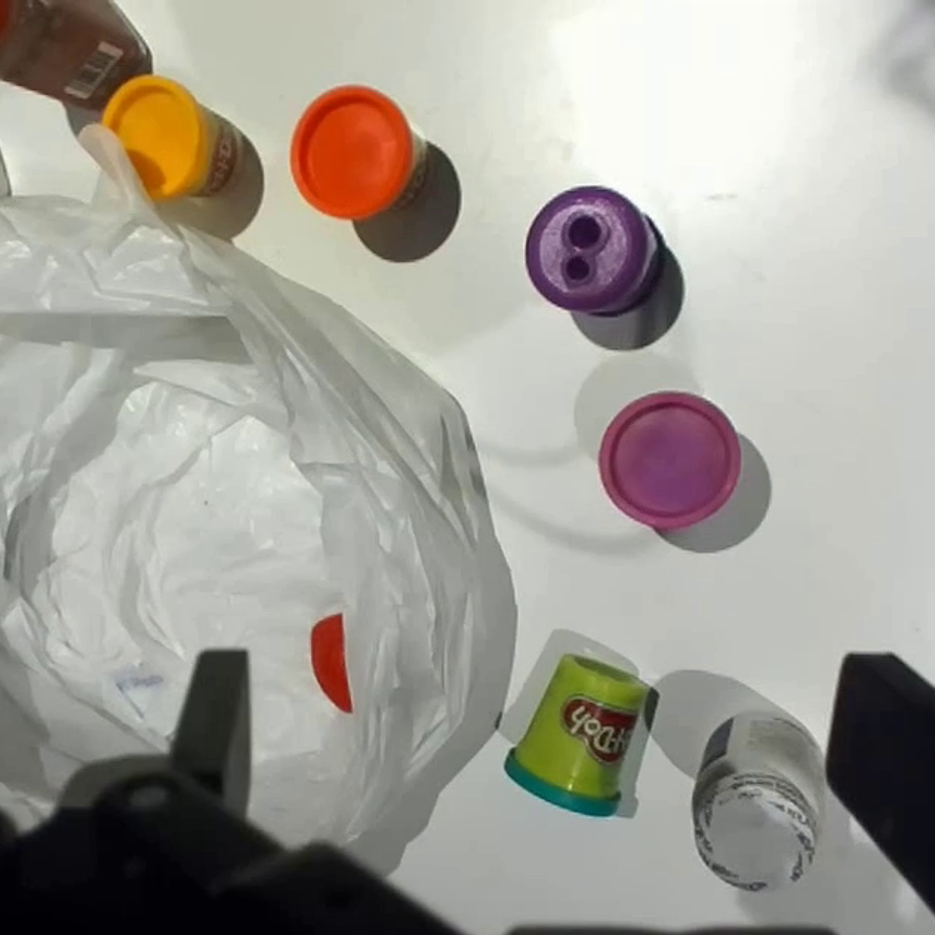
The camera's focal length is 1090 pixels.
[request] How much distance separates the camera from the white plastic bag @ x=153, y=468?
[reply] roughly 551 millimeters
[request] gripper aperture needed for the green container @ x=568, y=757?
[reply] roughly 39 millimeters
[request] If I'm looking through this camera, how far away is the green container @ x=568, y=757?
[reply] roughly 438 millimeters
